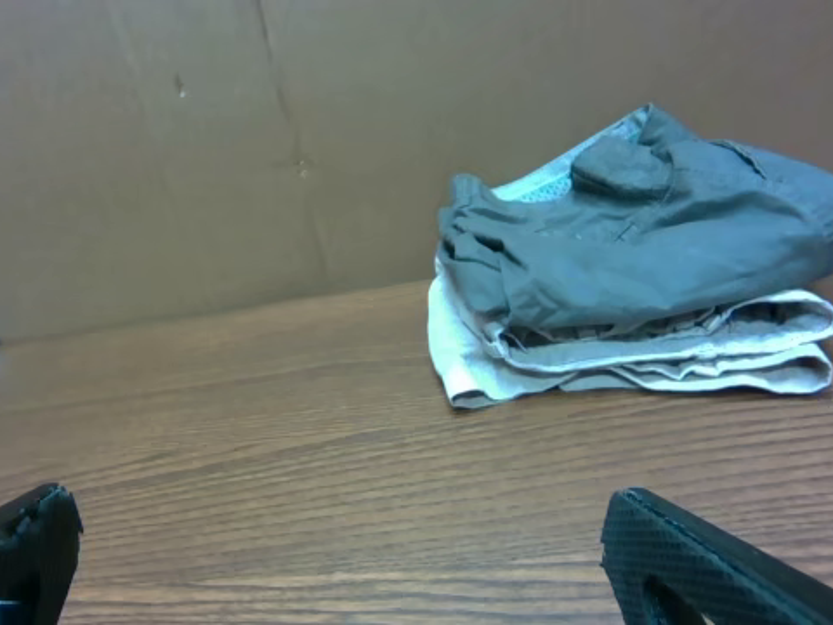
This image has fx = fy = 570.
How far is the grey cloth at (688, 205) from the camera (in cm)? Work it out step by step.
Actual size ≈ 28.0 cm
Edge pixels: (446, 267), (823, 171)
Size in the image = √((823 - 446)² + (267 - 171)²) = 389 px
Distance from the camera = focal length · actual size / size in the image = 570 · 28.0 / 389 = 41.0 cm
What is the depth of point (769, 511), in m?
0.28
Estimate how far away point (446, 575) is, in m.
0.29
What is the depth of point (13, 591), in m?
0.08
